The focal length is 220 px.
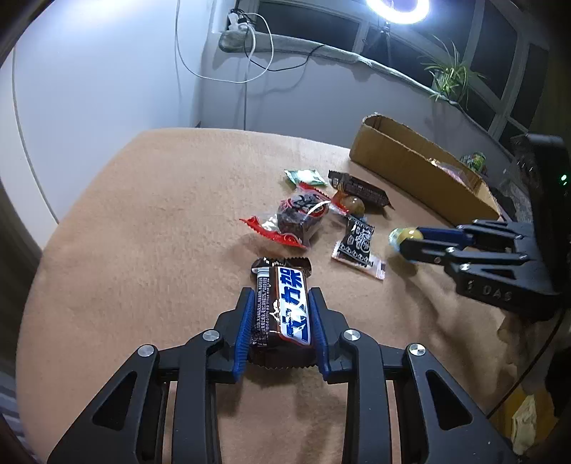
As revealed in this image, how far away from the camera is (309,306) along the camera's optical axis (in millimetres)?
106

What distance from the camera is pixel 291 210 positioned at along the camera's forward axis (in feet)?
0.532

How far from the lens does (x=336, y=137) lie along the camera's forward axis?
70.7 cm

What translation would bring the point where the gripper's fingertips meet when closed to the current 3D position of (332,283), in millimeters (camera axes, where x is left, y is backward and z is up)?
(-38, -26, 0)

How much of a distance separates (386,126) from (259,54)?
440mm

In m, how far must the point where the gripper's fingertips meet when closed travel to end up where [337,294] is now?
0.045

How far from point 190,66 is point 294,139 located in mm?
398

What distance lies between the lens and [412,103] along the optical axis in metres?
0.580

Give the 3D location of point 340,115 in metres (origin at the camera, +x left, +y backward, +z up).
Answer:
(-0.199, -0.642, 0.413)

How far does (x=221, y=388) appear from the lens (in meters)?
0.095

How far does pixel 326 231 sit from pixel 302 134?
0.617 meters

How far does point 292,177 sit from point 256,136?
115mm

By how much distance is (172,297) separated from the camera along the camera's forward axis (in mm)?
125

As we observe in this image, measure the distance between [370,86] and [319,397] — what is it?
0.795m

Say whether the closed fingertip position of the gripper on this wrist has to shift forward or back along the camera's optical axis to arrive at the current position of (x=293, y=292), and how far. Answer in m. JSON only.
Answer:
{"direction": "back", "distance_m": 0.021}

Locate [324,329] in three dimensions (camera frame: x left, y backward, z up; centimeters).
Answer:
(-1.7, -8.2, -3.7)

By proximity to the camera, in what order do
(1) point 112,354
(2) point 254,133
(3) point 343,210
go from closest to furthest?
(1) point 112,354
(3) point 343,210
(2) point 254,133

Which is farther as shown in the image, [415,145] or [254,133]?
[415,145]

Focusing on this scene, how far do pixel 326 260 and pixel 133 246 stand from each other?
0.502 feet

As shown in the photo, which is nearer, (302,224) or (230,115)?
(302,224)

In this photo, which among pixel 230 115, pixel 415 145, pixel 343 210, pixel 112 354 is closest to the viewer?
pixel 112 354

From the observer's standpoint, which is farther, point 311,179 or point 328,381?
point 311,179

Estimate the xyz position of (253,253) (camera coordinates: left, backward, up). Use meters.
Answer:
(0.020, -0.161, -0.012)

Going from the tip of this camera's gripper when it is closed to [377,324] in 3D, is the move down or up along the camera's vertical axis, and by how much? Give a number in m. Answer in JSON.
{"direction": "down", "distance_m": 0.028}

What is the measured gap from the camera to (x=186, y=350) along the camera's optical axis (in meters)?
0.065

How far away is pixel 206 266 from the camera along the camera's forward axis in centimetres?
14.6

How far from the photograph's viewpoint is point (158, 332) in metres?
0.107
